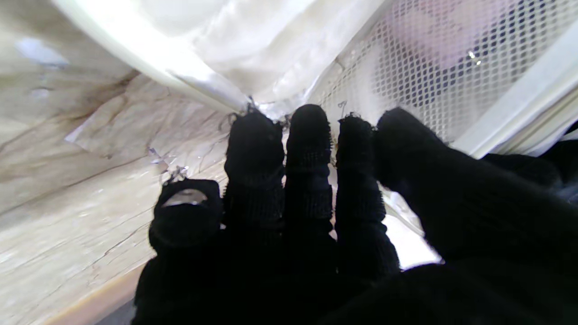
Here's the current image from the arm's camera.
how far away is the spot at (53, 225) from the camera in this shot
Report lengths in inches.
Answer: About 5.8 in from the camera.
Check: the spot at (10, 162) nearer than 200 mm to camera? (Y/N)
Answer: Y.
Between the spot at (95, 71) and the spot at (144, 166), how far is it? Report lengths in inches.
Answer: Estimated: 3.3 in.
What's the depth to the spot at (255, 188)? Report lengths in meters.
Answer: It's 0.088 m away.
